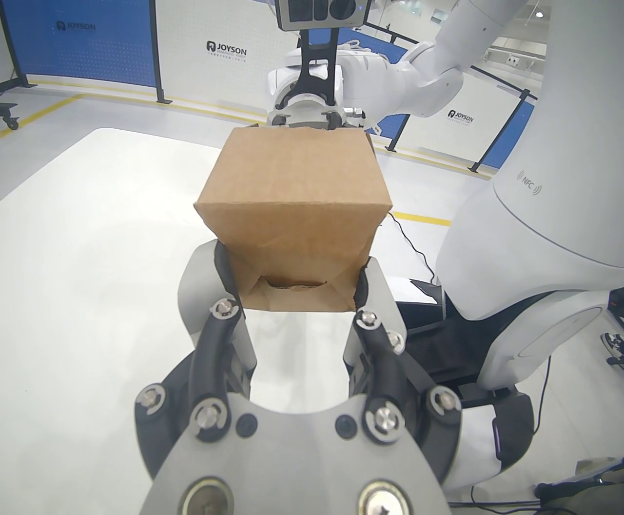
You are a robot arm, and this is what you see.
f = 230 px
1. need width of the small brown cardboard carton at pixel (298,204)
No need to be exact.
About 7 cm across.
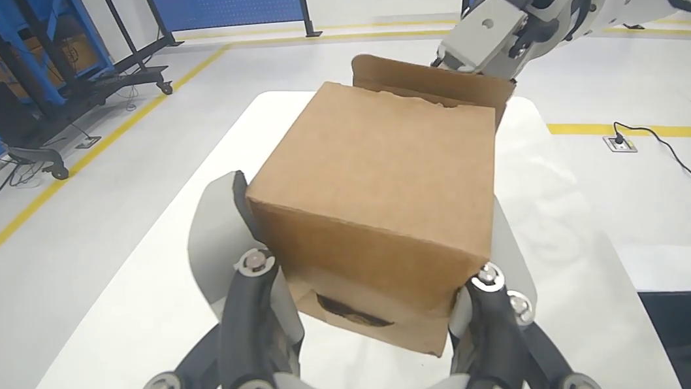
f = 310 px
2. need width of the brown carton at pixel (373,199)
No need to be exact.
About 7 cm across.
